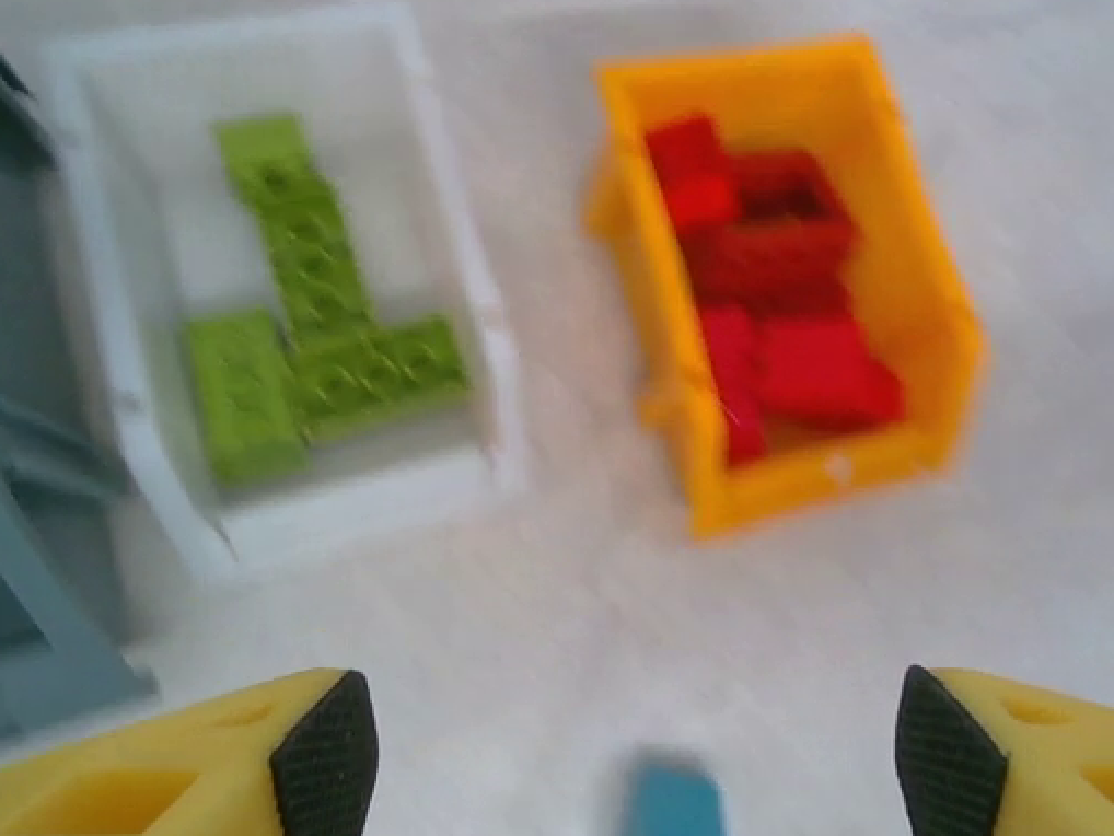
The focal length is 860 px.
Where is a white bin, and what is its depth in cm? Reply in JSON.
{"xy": [447, 169], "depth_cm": 29.4}
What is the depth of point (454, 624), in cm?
33.4
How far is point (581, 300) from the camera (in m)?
0.377
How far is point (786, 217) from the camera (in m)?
0.371
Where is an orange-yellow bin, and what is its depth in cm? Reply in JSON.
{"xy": [915, 257], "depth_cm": 34.0}
